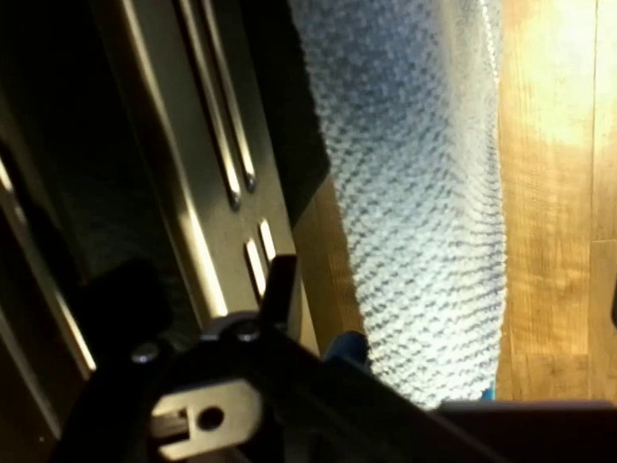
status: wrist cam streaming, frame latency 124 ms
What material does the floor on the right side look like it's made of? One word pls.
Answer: Wood
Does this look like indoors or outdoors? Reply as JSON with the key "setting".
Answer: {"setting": "indoors"}
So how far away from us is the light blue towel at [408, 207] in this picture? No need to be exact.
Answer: Around 6 in.
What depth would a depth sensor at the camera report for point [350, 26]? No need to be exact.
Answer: 6 in.
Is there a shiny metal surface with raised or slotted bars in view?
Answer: Yes, there's a shiny metal surface with elongated bars on the left.
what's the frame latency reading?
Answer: 124 ms
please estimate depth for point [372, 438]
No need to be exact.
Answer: Estimated at 3 in.
